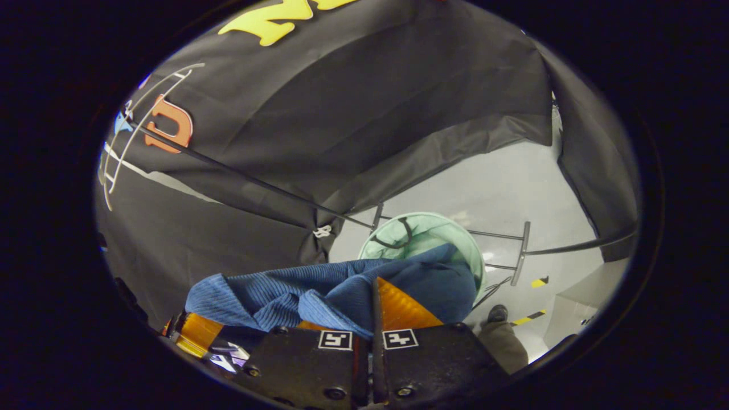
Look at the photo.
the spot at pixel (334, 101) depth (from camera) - 50.6cm.
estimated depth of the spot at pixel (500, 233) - 67.6cm.
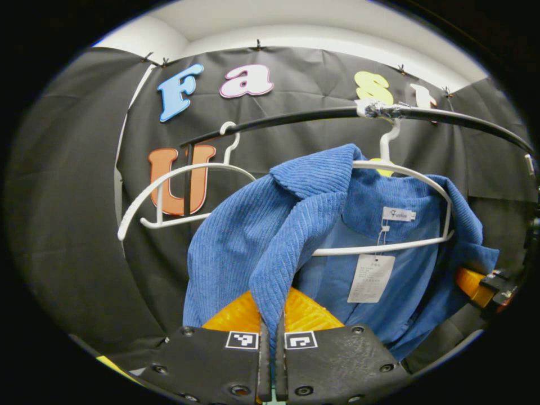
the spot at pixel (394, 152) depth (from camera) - 53.4cm.
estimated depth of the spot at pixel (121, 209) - 59.0cm.
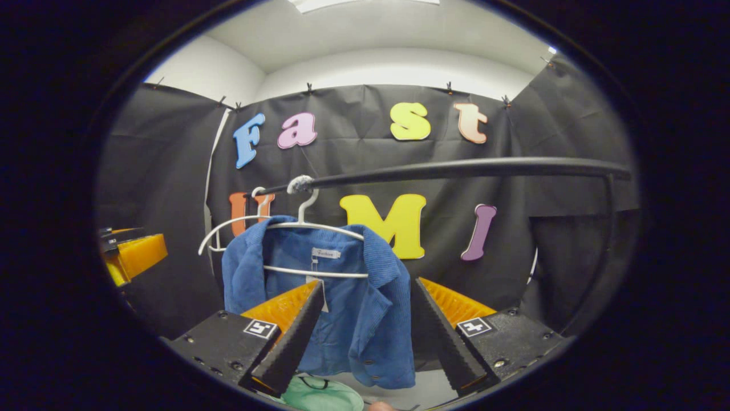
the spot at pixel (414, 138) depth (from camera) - 75.2cm.
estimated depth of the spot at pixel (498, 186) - 72.6cm.
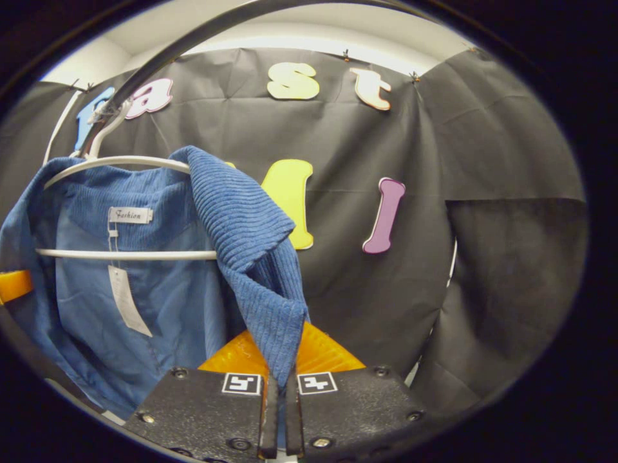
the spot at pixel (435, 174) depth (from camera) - 75.7cm.
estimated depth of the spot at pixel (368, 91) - 66.0cm.
